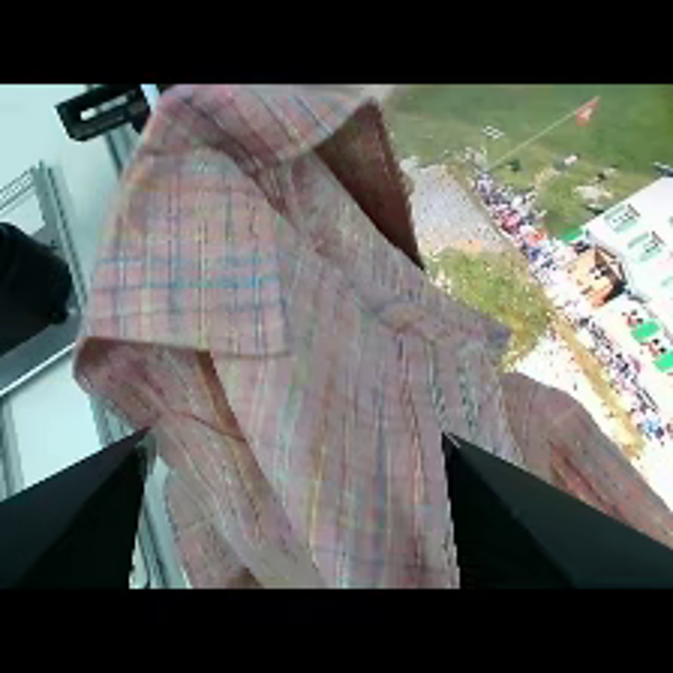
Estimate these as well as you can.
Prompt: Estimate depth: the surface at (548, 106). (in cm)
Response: 57.4 cm from the camera.

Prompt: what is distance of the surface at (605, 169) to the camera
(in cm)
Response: The depth is 52.9 cm.

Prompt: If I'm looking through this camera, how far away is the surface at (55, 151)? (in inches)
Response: 34.0 in or so.

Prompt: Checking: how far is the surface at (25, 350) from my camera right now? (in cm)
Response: The depth is 73.4 cm.

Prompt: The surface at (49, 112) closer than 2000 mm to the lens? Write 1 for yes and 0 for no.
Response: 1

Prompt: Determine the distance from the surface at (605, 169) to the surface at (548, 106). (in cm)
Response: I'd say 8.4 cm.

